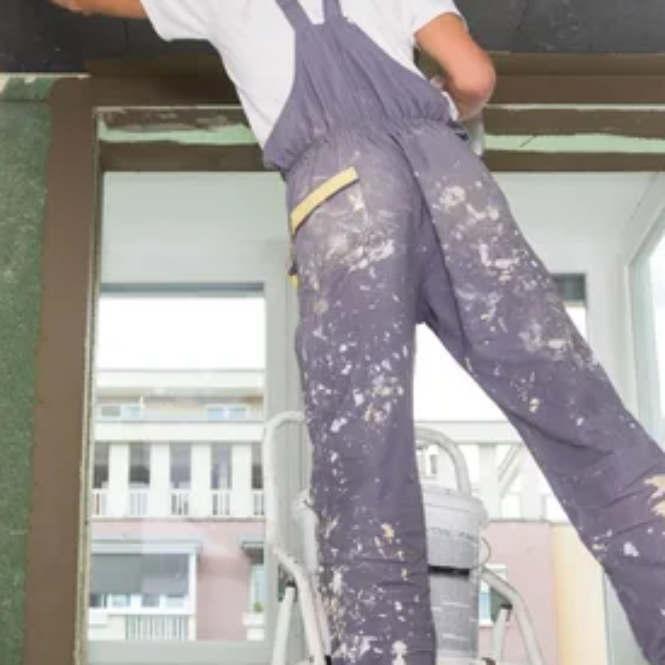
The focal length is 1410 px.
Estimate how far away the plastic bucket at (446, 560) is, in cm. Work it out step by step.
Edges: (293, 516), (485, 516)
Physical size ≈ 28.7 cm
Size in pixels = 485 − 293 = 192 px
Depth = focal length × physical size ÷ size in pixels = 1410 × 28.7 ÷ 192 = 210.8 cm
